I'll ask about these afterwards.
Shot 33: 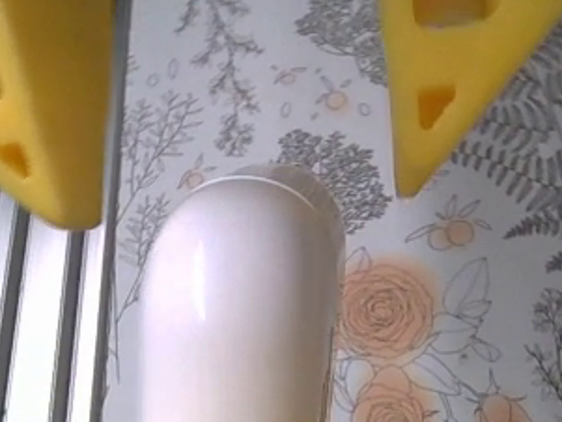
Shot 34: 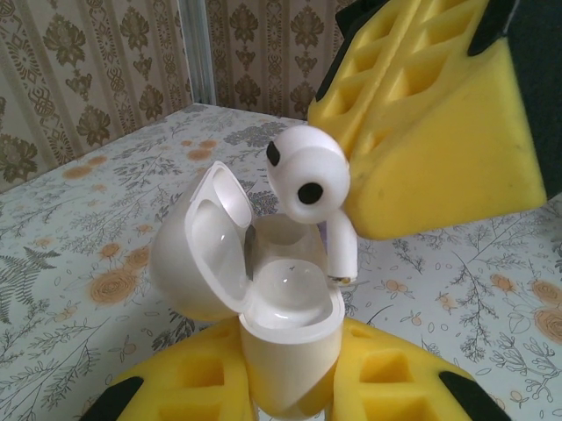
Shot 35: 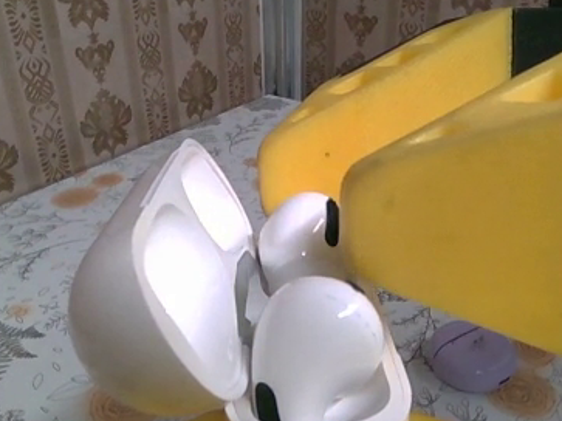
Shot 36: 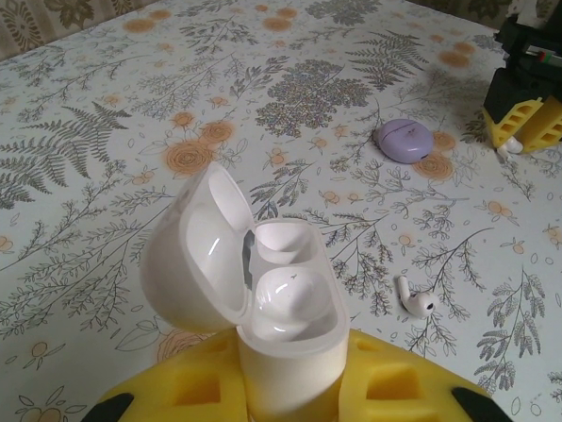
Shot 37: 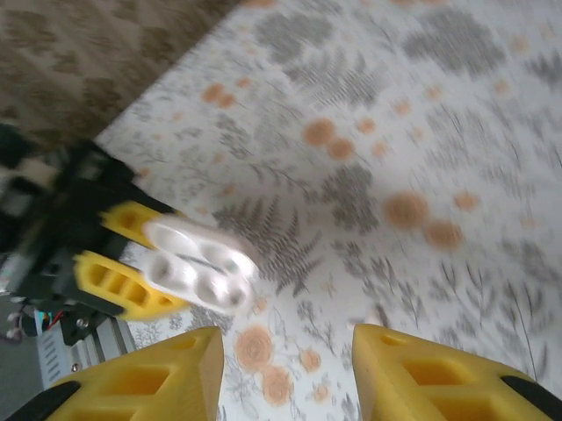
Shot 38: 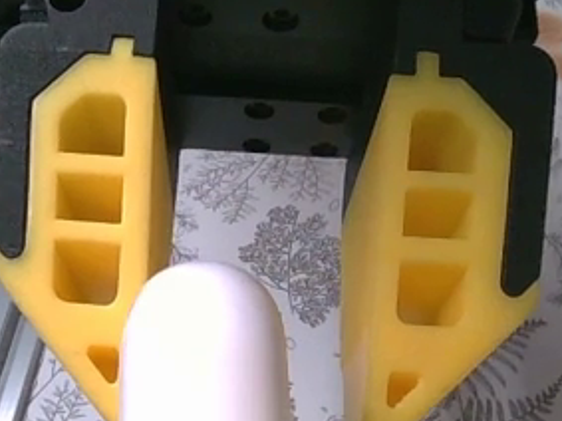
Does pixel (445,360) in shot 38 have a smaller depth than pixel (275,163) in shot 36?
yes
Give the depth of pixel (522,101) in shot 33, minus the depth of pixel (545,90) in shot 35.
236 mm
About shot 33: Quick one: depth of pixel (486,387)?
about 266 mm
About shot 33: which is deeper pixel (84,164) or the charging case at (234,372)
pixel (84,164)
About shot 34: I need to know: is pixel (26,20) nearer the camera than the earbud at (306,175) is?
no
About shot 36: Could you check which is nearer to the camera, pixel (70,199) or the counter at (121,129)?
pixel (70,199)
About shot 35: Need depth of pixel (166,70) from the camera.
about 707 mm
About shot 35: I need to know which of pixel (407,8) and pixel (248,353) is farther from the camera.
pixel (407,8)
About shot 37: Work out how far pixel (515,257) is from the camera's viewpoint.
about 272 mm
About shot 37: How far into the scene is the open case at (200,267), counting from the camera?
about 176 mm
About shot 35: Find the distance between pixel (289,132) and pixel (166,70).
about 631 mm
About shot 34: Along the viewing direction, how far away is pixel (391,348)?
about 70 mm
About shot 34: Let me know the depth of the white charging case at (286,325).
about 66 mm
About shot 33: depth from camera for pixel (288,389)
about 76 mm
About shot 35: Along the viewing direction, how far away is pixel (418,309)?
about 403 mm
